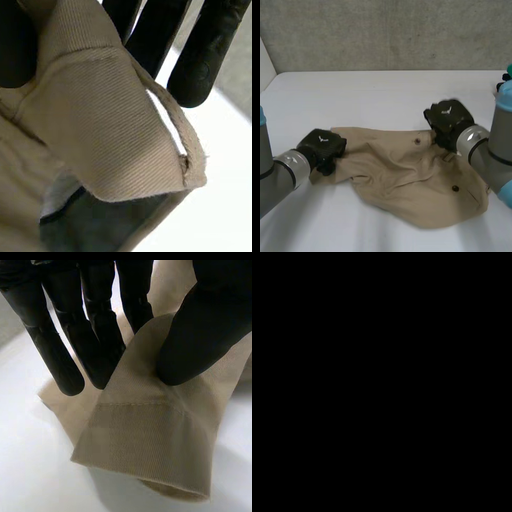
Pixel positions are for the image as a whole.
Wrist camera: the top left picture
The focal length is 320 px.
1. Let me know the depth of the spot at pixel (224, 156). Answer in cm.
Relative to the camera, the spot at pixel (224, 156) sits at a depth of 43.8 cm.
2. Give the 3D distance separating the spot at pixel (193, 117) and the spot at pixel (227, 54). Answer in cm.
The actual distance between the spot at pixel (193, 117) and the spot at pixel (227, 54) is close to 23.2 cm.
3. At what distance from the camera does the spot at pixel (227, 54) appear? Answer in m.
Along the camera's viewing axis, the spot at pixel (227, 54) is 0.629 m out.
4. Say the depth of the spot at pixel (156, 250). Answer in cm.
The estimated depth of the spot at pixel (156, 250) from the camera is 24.7 cm.
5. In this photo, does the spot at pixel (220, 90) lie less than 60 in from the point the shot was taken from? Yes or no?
yes
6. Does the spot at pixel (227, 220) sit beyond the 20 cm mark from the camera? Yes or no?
yes
